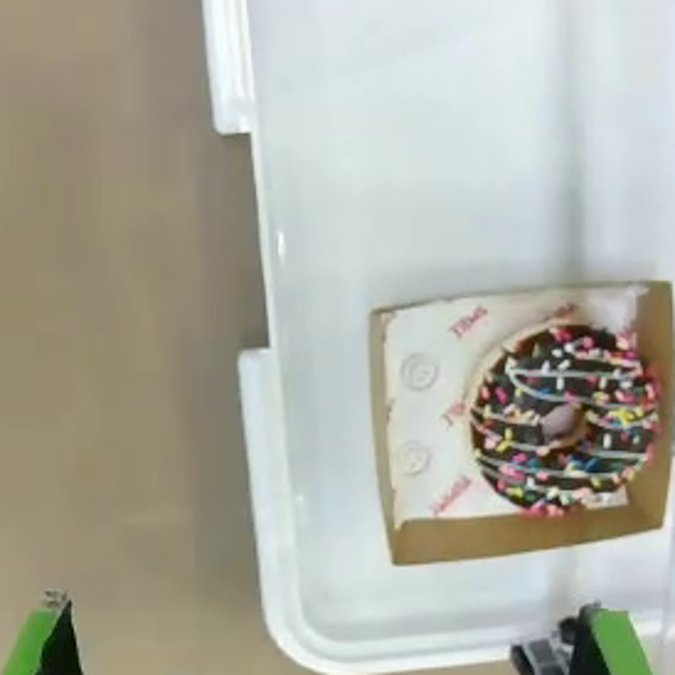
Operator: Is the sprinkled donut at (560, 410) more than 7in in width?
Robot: No.
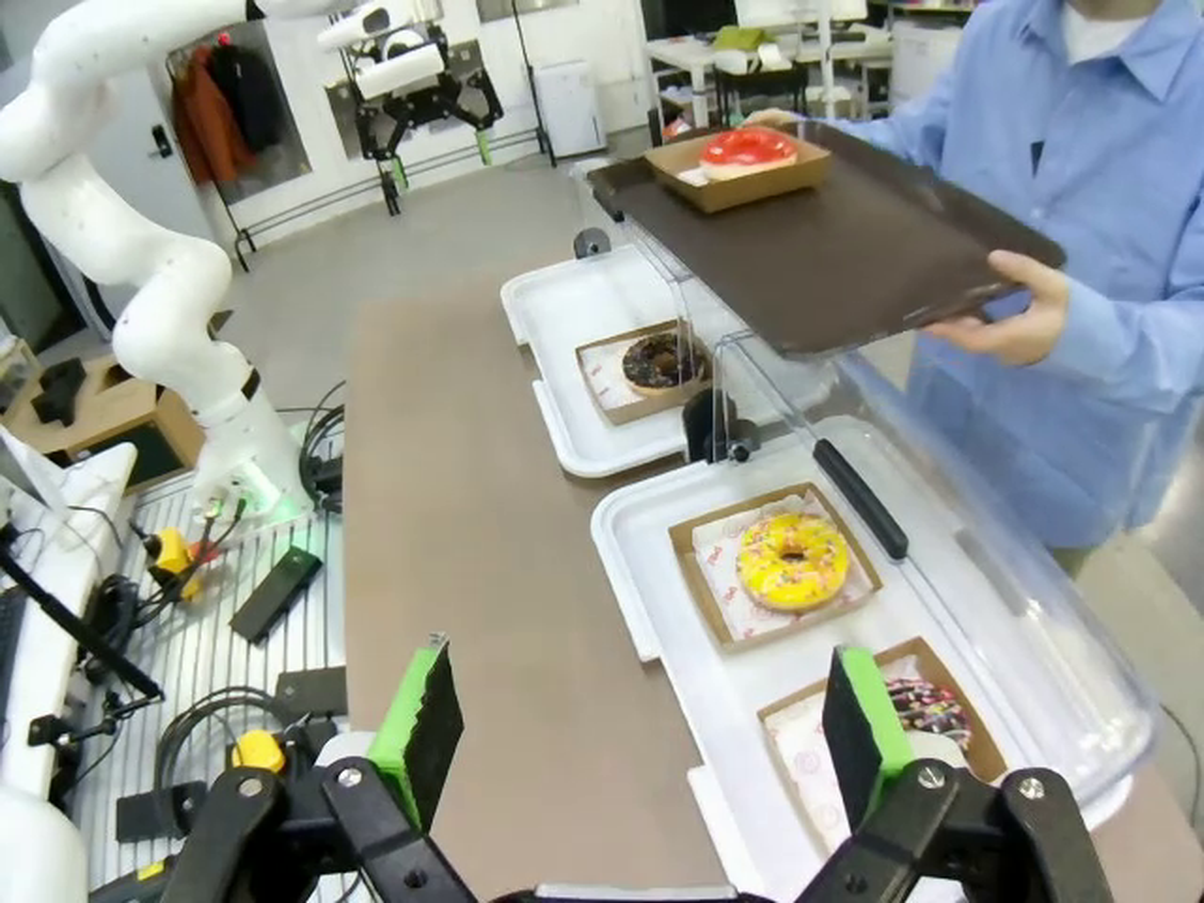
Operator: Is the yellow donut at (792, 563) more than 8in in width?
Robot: No.
